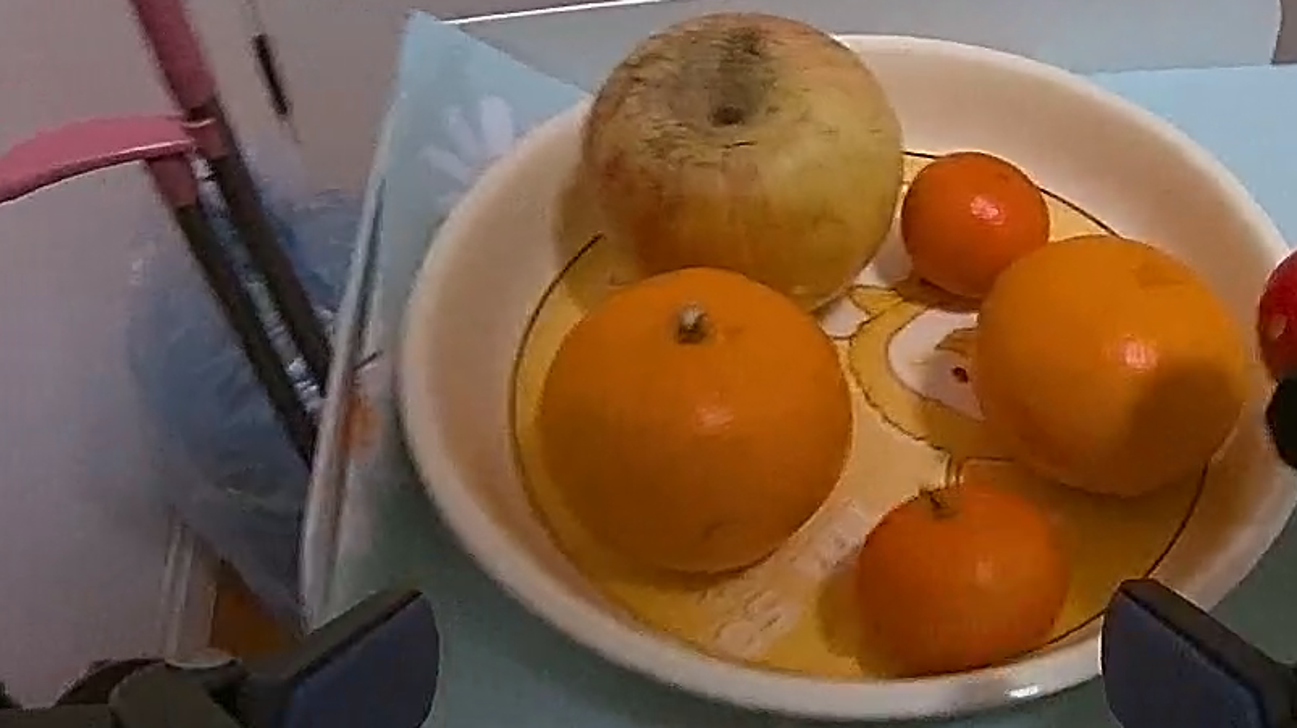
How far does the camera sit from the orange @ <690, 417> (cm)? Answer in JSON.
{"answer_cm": 21.3}
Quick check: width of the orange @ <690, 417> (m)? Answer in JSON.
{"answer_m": 0.057}
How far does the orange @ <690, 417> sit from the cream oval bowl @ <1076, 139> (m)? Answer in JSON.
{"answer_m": 0.150}
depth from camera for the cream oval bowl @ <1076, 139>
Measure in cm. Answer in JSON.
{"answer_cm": 30.9}
